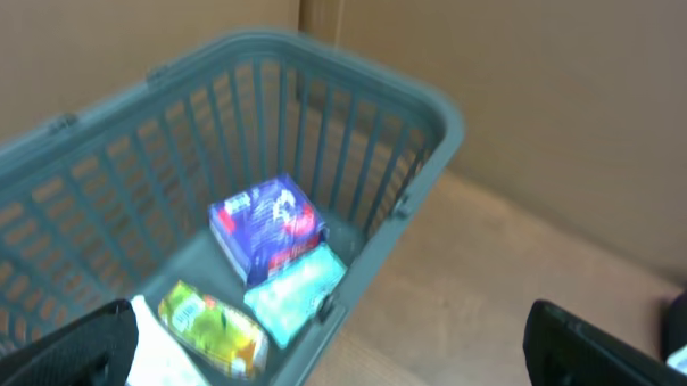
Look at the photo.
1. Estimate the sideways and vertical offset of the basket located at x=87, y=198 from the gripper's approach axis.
233 millimeters to the left / 93 millimeters down
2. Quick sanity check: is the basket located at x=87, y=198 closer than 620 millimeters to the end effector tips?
yes
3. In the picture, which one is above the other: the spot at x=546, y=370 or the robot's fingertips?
the robot's fingertips
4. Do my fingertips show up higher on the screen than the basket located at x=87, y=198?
no
